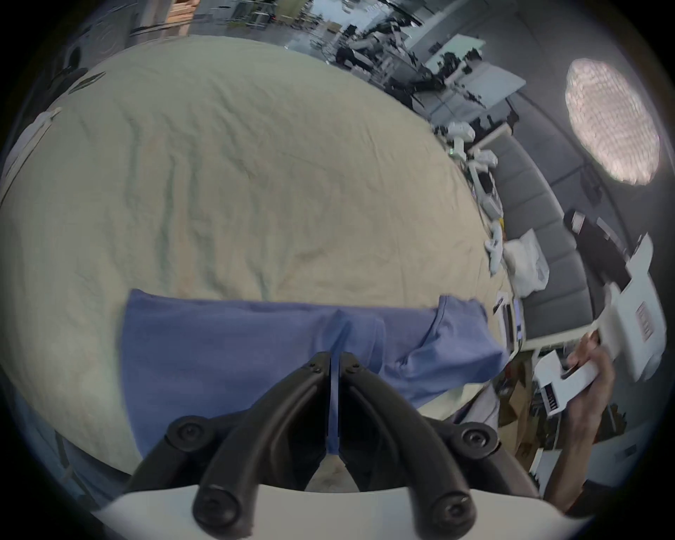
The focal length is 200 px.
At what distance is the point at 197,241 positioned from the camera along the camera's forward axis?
5.53 inches

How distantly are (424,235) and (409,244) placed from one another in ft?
0.189

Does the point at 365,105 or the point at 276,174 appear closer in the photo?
the point at 276,174

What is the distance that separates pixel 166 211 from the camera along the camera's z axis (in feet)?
0.427

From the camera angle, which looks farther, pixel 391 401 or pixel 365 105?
pixel 365 105

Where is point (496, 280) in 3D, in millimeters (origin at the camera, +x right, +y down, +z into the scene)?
(484, 30, 484)

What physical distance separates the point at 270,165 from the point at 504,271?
800mm

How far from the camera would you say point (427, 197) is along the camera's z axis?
0.379m

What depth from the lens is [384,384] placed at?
7.4cm

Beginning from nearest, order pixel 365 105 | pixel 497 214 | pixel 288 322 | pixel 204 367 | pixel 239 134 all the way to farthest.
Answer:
pixel 204 367 → pixel 288 322 → pixel 239 134 → pixel 365 105 → pixel 497 214

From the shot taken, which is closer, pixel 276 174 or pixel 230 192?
pixel 230 192

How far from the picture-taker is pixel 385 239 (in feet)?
0.843

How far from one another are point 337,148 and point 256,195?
0.172 metres

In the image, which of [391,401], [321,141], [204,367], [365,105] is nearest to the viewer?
[391,401]

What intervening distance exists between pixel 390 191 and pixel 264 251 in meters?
0.238

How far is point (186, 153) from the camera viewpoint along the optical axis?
0.152 meters

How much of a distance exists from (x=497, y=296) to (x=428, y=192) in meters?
0.358

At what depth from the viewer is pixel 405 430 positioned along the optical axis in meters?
0.048

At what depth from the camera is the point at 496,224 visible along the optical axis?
1.952 feet

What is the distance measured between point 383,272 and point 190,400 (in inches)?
9.05

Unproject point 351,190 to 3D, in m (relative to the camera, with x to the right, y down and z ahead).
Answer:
(0.019, -0.110, 0.258)

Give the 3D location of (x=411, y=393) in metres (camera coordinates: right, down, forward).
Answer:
(0.082, 0.138, 0.186)

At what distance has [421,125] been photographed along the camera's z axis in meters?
0.678
